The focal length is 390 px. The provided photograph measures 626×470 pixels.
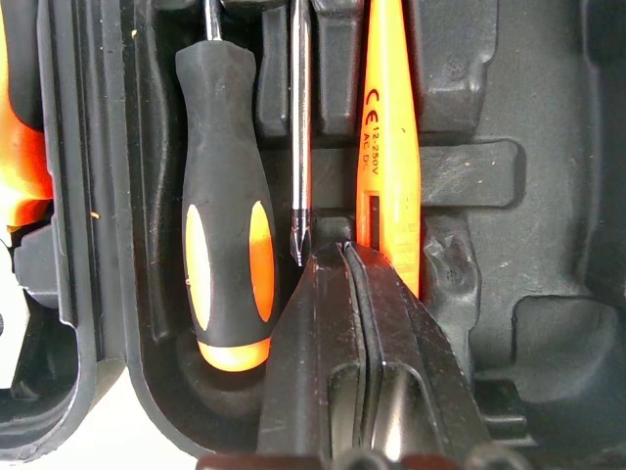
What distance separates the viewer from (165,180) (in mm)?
93

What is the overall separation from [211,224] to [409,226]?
1.78 inches

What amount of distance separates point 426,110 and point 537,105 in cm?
3.5

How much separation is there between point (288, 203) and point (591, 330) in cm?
8.9

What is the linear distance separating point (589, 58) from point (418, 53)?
0.049 meters

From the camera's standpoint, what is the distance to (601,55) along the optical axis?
3.78 inches

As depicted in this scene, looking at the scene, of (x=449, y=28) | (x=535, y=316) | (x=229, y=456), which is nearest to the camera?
(x=229, y=456)

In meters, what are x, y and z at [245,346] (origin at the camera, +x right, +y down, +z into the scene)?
(-0.016, 0.026, 0.090)

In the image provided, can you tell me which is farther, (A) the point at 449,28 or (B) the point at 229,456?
(A) the point at 449,28

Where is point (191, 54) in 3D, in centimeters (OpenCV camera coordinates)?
(-2.8, -4.2, 8.8)

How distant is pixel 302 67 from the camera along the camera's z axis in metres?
0.091

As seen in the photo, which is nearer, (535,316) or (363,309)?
(363,309)

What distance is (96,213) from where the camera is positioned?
8.8cm

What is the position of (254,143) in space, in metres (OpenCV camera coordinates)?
(-0.015, -0.023, 0.095)

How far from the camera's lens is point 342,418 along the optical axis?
0.060m

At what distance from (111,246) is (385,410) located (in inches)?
2.71

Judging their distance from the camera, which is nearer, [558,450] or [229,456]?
[229,456]

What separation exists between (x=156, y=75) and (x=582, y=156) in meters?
0.110

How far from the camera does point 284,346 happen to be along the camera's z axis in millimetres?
64

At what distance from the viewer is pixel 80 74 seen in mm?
85

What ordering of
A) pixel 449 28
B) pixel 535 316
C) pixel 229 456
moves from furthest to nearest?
pixel 535 316
pixel 449 28
pixel 229 456

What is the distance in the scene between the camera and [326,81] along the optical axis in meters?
0.092

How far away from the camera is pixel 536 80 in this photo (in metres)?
0.101
